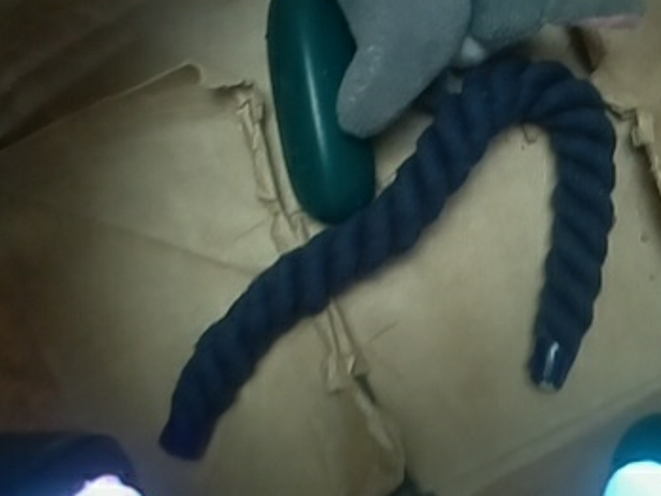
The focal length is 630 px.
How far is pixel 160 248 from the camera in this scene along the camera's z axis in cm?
18.9

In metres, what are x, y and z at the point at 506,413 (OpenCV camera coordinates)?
(0.053, 0.050, 0.186)

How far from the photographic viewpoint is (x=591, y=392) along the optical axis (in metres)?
0.184

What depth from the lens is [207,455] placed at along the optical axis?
0.189m

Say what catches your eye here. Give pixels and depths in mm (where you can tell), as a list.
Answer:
- bag [27, 265]: 193 mm
- blue rope [406, 199]

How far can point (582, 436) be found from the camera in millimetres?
184

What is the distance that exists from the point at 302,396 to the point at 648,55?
145 mm

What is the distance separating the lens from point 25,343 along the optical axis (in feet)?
0.634

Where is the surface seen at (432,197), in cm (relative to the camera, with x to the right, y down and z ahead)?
(2.7, -1.3, 16.4)

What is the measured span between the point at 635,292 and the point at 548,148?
2.00 inches

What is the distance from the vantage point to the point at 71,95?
188mm

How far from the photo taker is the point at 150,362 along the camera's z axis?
190 mm

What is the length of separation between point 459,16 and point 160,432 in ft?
0.479

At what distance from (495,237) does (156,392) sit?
11.3cm

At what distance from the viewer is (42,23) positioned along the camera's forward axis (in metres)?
0.171
